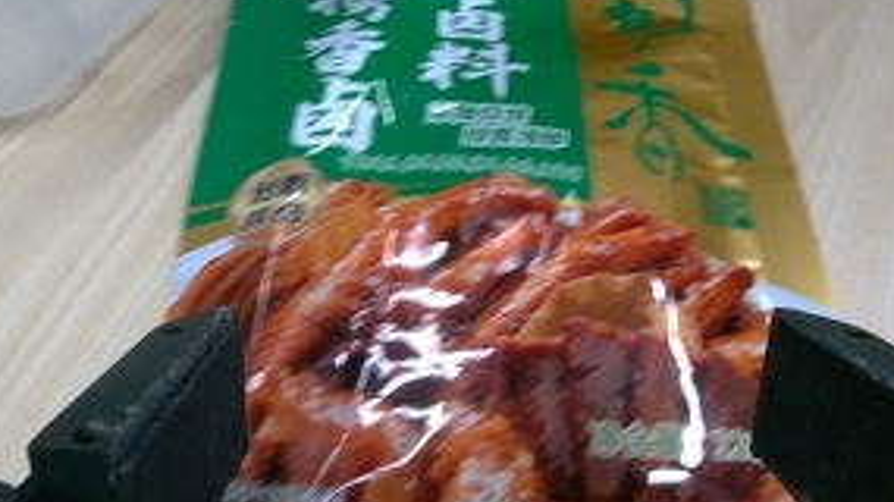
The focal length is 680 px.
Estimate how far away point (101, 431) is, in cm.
6.3
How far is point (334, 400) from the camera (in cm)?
14.4
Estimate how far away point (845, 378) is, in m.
0.081
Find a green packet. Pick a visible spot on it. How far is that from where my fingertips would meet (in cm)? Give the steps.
Where the fingertips would meet: at (504, 343), depth ~ 11.2 cm
Green packet: at (500, 240), depth ~ 16.1 cm
Forward = object depth - fingertip depth = 16.1 - 11.2 = 4.9 cm
Right of the fingertips ~ 0.4 cm
Down from the fingertips ~ -2.2 cm
Distance = sqrt(forward**2 + right**2 + down**2) = sqrt(4.9**2 + 0.4**2 + (-2.2)**2) = 5.4 cm
